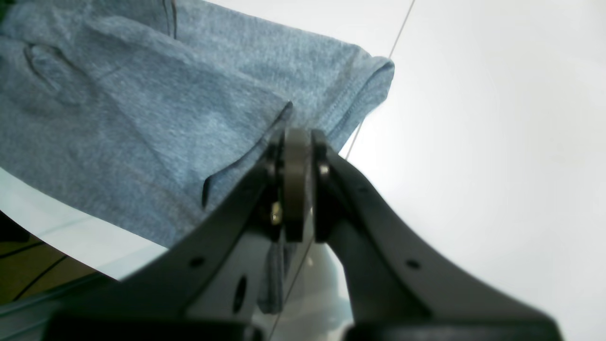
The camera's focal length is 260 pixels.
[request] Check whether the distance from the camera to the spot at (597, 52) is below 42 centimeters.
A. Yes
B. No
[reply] A
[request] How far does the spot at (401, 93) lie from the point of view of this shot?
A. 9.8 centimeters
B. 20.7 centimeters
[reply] B
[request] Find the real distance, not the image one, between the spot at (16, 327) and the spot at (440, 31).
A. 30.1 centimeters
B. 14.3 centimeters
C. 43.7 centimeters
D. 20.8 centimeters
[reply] C
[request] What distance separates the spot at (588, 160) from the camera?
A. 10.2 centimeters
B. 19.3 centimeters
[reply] B
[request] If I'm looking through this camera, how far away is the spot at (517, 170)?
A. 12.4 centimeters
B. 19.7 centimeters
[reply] B
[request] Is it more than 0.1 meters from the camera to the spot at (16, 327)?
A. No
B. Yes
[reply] B
